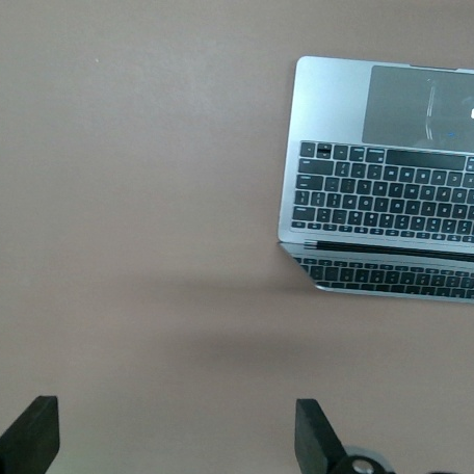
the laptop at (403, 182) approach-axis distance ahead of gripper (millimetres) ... 316
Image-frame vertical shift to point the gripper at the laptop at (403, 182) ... up
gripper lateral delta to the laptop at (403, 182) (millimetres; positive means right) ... 243
